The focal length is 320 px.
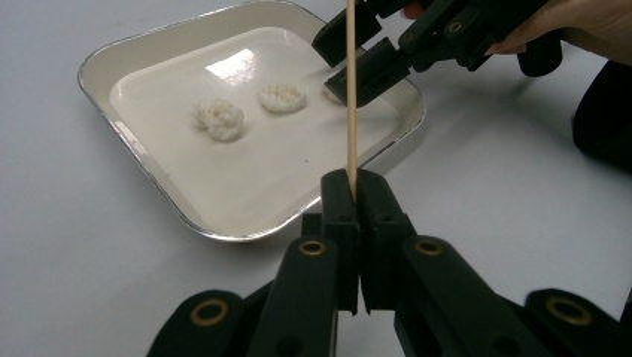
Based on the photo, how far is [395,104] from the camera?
0.204 m

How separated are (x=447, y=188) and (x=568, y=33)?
10.7 centimetres

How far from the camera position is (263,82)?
0.668ft

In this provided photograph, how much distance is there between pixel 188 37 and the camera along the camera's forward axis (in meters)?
0.207

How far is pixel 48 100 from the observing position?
0.176 m

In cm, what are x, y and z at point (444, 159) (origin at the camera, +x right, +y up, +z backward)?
(7.5, 1.1, -18.8)

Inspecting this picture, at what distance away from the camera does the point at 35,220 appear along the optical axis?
137 millimetres

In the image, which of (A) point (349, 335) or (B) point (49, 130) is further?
(B) point (49, 130)

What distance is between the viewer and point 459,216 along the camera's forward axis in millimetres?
166

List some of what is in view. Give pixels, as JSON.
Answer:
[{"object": "thin wooden skewer", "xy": [351, 112]}]

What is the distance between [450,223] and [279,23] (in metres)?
0.184

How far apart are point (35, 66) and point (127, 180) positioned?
0.108 m

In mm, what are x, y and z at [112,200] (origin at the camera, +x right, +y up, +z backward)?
(-94, -10, -148)

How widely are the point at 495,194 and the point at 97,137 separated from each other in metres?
0.215

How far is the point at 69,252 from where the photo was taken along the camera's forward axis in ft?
0.433

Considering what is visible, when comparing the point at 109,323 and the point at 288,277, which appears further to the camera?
the point at 109,323

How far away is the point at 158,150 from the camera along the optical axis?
0.538 ft
